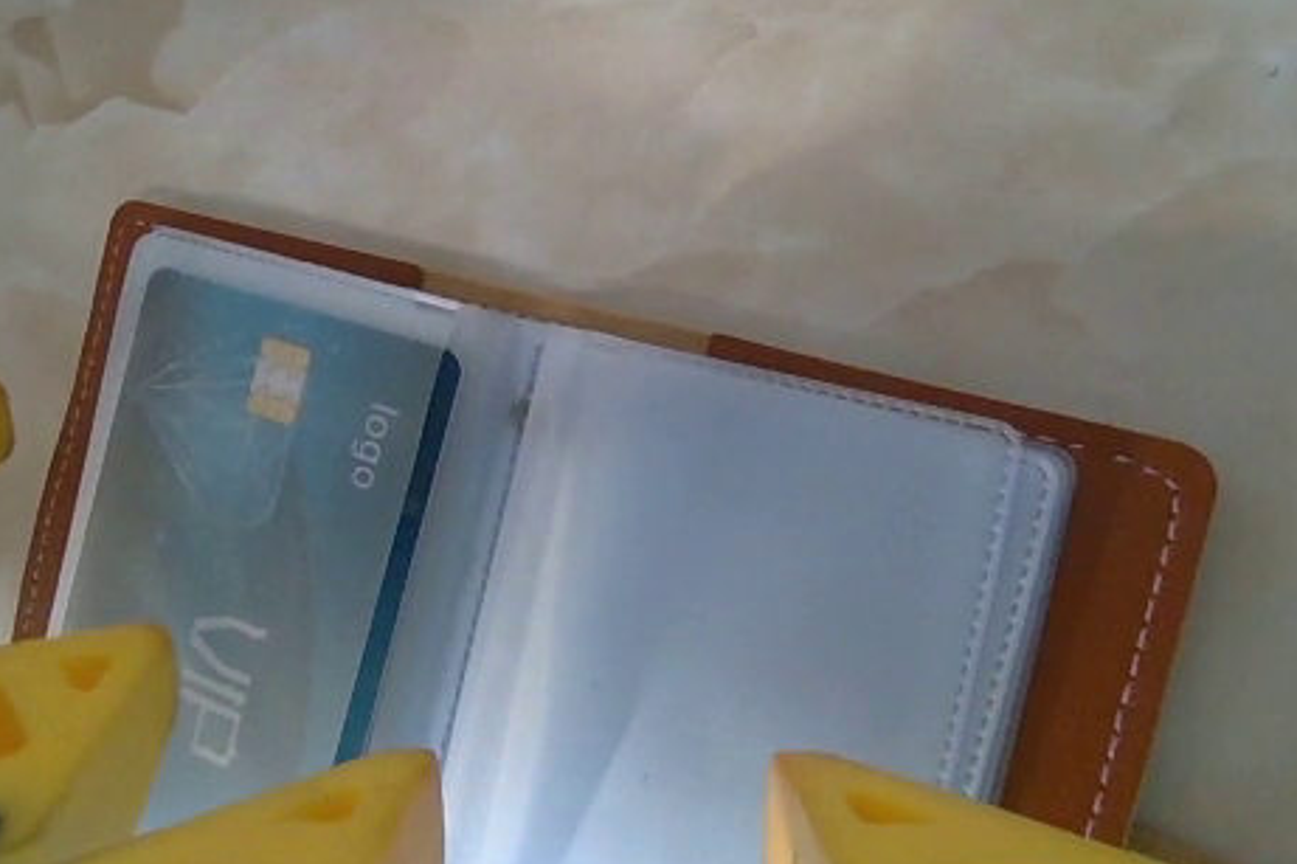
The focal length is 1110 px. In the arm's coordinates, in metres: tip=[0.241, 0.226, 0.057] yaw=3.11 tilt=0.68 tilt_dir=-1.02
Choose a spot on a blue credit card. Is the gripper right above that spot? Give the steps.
Blue credit card: pixel (277, 426)
Going straight down, the gripper lands at: (738, 723)
Gap right in the picture ≈ -0.066 m
Gap up in the picture ≈ 0.037 m
Picture right, in the arm's axes = (cos(yaw), sin(yaw)) = (cos(3.11), sin(3.11)) = (-1.000, 0.032)
Picture up, in the arm's axes = (-sin(yaw), cos(yaw)) = (-0.032, -1.000)
Move = gap right × picture right + gap up × picture up = -0.066 × (-1.000, 0.032) + 0.037 × (-0.032, -1.000) = (0.065, -0.039) m
New position = tip + move = (0.241, 0.226) + (0.065, -0.039) = (0.306, 0.187) m
Length of the move = √(0.065² + (-0.039)²) = 0.076 m
Lined up (within 0.02 m)? 0.076 ≥ 0.02, so no
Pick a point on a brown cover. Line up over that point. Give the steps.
Brown cover: pixel (1140, 510)
Going straight down, the gripper lands at: (738, 723)
Gap right in the picture ≈ 0.043 m
Gap up in the picture ≈ 0.024 m
Picture right, in the arm's axes = (cos(yaw), sin(yaw)) = (cos(3.11), sin(3.11)) = (-1.000, 0.032)
Picture up, in the arm's axes = (-sin(yaw), cos(yaw)) = (-0.032, -1.000)
Move = gap right × picture right + gap up × picture up = 0.043 × (-1.000, 0.032) + 0.024 × (-0.032, -1.000) = (-0.044, -0.023) m
New position = tip + move = (0.241, 0.226) + (-0.044, -0.023) = (0.197, 0.203) m
Length of the move = √((-0.044)² + (-0.023)²) = 0.050 m
Lined up before the move (within 0.02 m)? 0.050 ≥ 0.02, so no
